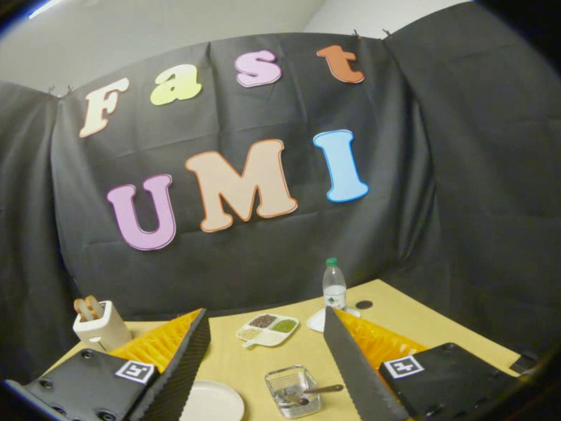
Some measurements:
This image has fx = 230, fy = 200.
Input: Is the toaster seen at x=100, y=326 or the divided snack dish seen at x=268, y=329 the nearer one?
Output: the toaster
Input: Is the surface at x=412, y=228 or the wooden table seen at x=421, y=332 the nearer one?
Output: the wooden table seen at x=421, y=332
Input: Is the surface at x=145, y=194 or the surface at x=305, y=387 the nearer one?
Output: the surface at x=305, y=387
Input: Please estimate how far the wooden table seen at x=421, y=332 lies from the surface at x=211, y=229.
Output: around 77.8 centimeters
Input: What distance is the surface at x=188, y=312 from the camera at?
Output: around 81.0 centimeters
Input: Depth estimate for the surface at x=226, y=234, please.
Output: around 83.4 centimeters
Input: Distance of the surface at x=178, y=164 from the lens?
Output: around 80.7 centimeters
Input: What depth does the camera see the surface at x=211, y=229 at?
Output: around 82.4 centimeters
